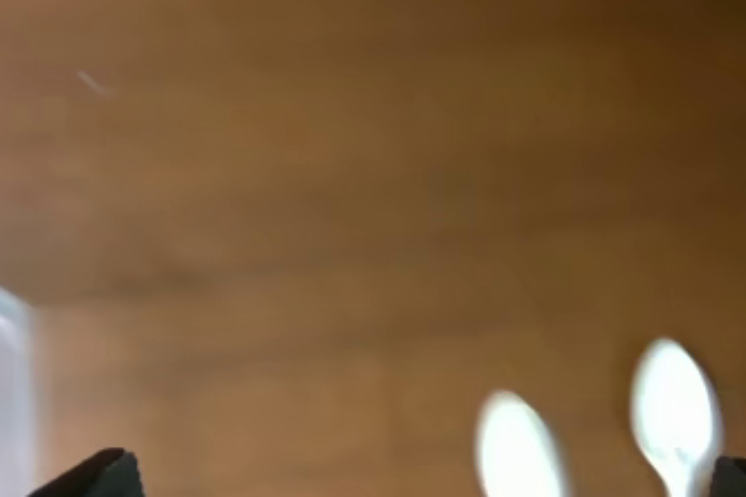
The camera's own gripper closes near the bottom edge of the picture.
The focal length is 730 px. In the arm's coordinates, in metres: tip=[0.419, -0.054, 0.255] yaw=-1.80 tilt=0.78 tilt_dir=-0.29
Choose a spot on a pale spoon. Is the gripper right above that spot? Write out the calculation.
Pale spoon: pixel (515, 457)
Spot straight below the gripper: (388, 485)
Offset right in the image ≈ 0.060 m
Offset up in the image ≈ 0.013 m
Image right, in the arm's axes = (cos(yaw), sin(yaw)) = (cos(-1.80), sin(-1.80)) = (-0.227, -0.974)
Image up, in the arm's axes = (-sin(yaw), cos(yaw)) = (0.974, -0.227)
Move = offset right * image right + offset up * image up = 0.060 * (-0.227, -0.974) + 0.013 * (0.974, -0.227) = (-0.001, -0.061) m
Goal = tip + move = (0.419, -0.054) + (-0.001, -0.061) = (0.418, -0.115) m
Length of the move = sqrt((-0.001)^2 + (-0.061)^2) = 0.061 m
Lined up (within 0.02 m)? 0.061 >= 0.02, so no
